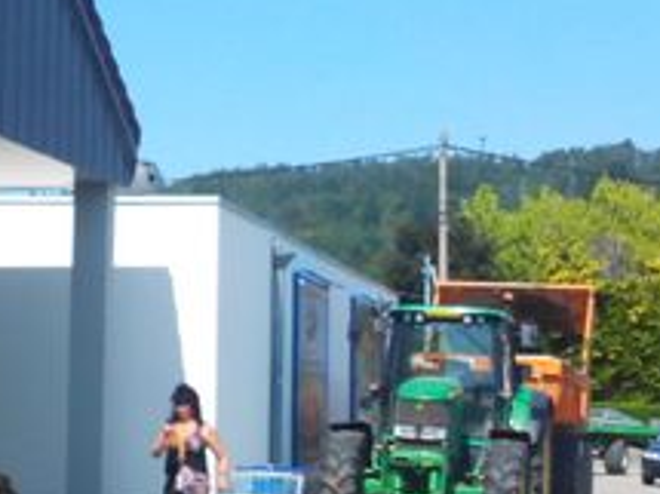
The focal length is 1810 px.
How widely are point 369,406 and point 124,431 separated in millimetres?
4762

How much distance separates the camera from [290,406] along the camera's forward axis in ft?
76.4

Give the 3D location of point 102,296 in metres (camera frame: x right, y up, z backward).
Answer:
(-1.98, -0.42, -15.77)

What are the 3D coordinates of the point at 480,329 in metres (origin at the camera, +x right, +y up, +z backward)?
(1.82, -1.02, -22.53)

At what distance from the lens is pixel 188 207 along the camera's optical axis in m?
18.3

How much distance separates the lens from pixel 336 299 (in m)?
28.0

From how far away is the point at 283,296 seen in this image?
898 inches

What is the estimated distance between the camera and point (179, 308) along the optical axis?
18.1 metres

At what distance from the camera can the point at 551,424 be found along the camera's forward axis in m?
25.6

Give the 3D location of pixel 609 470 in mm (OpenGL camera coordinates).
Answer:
(7085, -5740, -47199)

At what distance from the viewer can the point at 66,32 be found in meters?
13.9

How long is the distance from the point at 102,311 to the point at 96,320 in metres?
0.11

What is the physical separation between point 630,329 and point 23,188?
185ft

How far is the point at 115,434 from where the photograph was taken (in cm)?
1805

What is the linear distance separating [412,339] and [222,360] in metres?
4.35

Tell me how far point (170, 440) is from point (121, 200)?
13.6 feet

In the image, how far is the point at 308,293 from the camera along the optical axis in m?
24.3
